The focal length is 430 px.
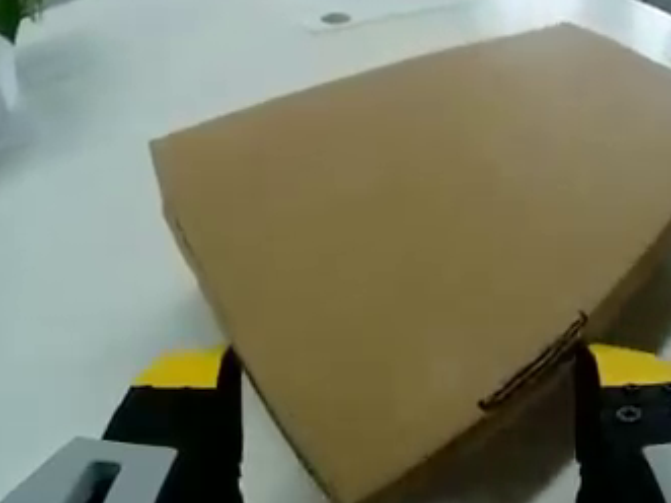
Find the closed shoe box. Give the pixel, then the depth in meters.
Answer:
(436, 216), 0.129 meters

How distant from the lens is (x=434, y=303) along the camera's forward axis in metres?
0.11

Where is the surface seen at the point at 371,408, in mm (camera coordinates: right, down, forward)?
(7, 35, 91)

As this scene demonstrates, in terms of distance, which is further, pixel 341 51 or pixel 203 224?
pixel 341 51

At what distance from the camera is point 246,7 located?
0.55 metres

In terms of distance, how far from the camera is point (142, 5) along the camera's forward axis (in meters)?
0.62

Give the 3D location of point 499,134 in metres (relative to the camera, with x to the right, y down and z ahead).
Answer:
(0.065, -0.045, 0.156)

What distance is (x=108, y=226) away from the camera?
0.27m

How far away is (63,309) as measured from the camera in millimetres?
223

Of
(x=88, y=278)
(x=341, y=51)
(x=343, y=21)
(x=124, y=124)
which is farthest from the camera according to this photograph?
(x=343, y=21)

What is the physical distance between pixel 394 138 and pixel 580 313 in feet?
0.31

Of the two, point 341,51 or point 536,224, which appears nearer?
point 536,224

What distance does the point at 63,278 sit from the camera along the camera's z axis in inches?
9.38

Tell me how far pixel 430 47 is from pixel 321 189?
0.37 m

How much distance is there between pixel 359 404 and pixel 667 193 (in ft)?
0.45

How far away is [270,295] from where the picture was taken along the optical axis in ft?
0.38

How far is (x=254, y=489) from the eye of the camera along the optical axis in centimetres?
16.3

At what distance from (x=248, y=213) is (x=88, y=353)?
14.9 centimetres
